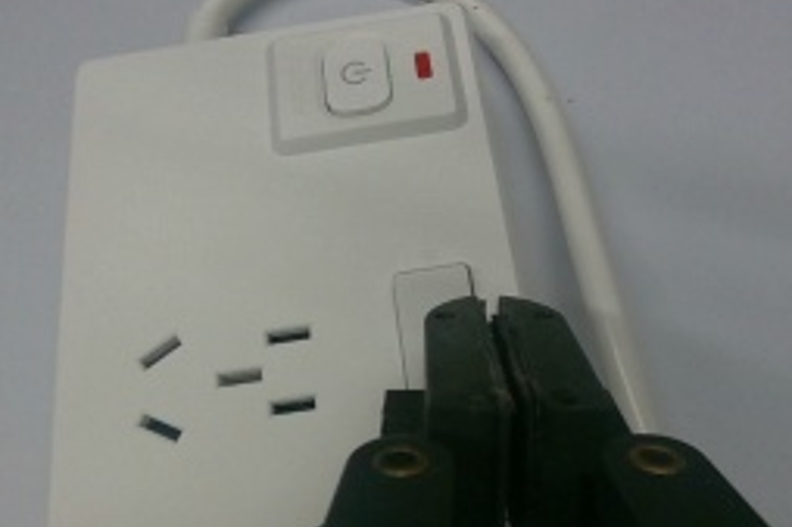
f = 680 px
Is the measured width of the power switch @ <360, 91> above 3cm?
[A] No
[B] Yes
A
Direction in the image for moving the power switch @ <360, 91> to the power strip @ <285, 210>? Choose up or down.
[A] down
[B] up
A
